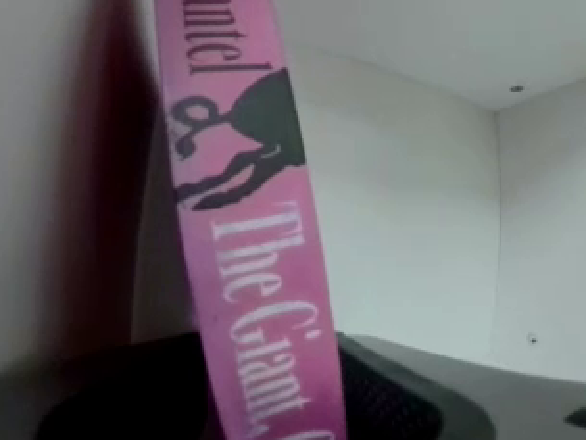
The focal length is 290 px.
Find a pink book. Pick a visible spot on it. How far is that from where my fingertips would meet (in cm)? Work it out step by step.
Where the fingertips would meet: pixel (278, 330), depth: about 11.0 cm
Pink book: pixel (246, 216), depth: about 6.5 cm
Ahead = object depth - fingertip depth = 6.5 - 11.0 = -4.5 cm
Right of the fingertips: about -1.1 cm
Down from the fingertips: about -4.9 cm
Distance = sqrt(ahead^2 + right^2 + down^2) = sqrt((-4.5)^2 + (-1.1)^2 + (-4.9)^2) = 6.7 cm
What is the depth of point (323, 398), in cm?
6.4
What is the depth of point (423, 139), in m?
0.267
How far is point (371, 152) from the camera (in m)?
0.251
